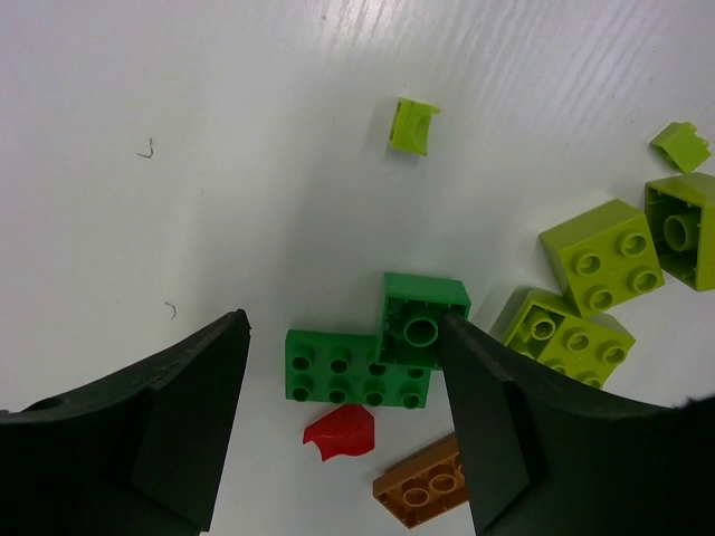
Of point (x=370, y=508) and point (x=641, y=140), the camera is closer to point (x=641, y=140).
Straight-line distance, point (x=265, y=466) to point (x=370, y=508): 0.063 m.
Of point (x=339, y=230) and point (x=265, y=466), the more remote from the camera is point (x=265, y=466).
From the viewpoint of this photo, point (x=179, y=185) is 0.167 m away.
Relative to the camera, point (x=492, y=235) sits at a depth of 0.173 m.
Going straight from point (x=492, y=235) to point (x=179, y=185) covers 0.123 m.
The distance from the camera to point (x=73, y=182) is 0.167 m.
